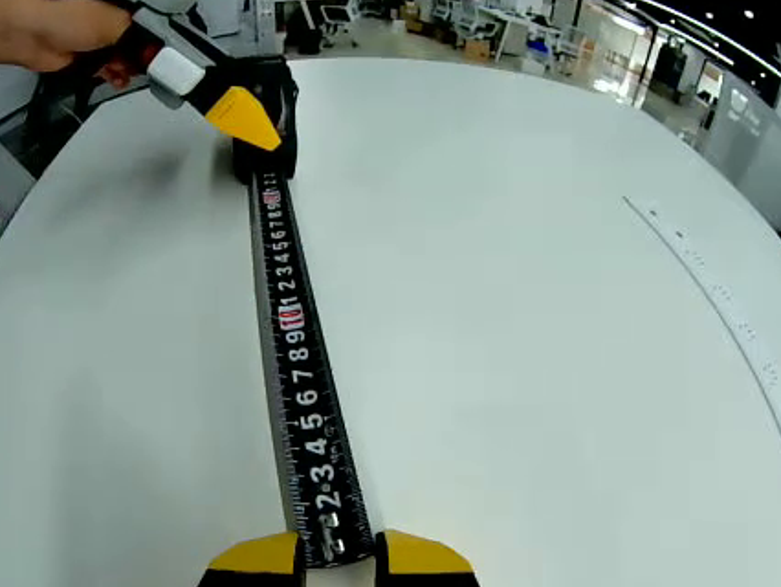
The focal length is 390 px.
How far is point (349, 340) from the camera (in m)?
0.175
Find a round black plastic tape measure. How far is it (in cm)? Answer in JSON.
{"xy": [319, 477], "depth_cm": 12.2}
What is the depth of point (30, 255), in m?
0.214
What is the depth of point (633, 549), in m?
0.115
